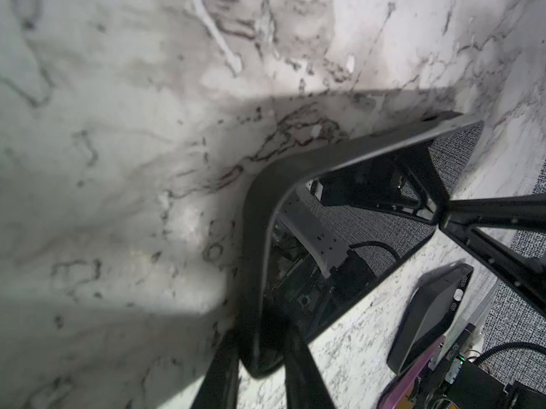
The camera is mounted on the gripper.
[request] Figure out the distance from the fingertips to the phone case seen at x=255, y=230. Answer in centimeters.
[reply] roughly 4.2 cm
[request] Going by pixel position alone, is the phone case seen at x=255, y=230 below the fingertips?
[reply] no
